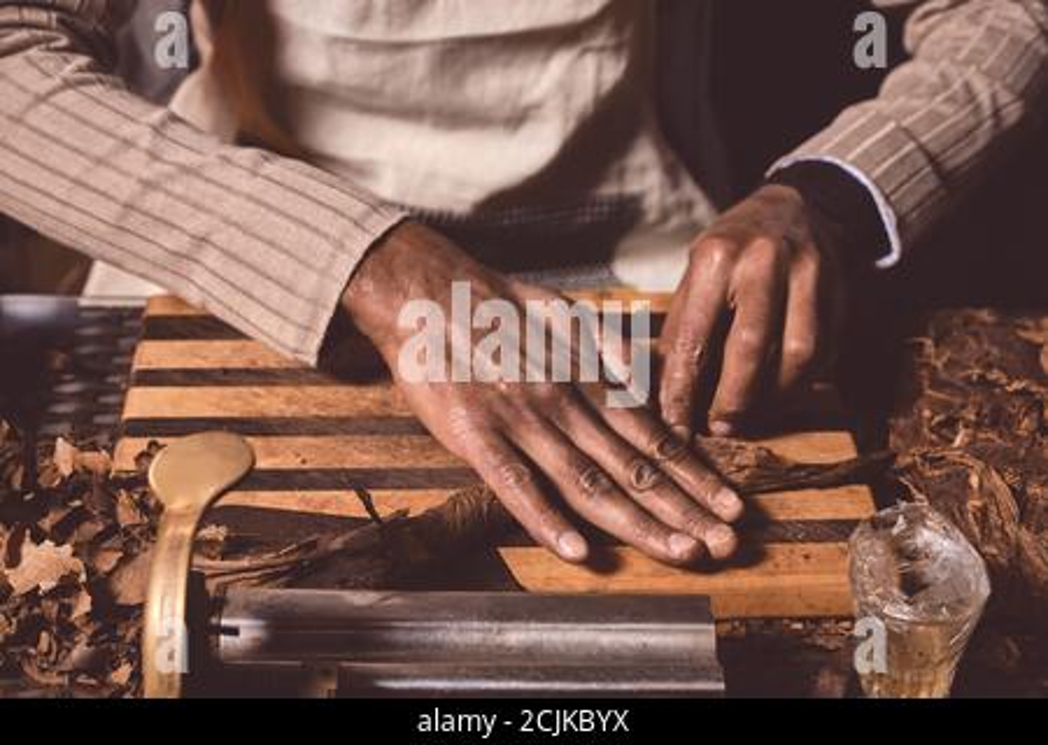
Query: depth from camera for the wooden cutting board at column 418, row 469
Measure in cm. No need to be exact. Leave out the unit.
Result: 74
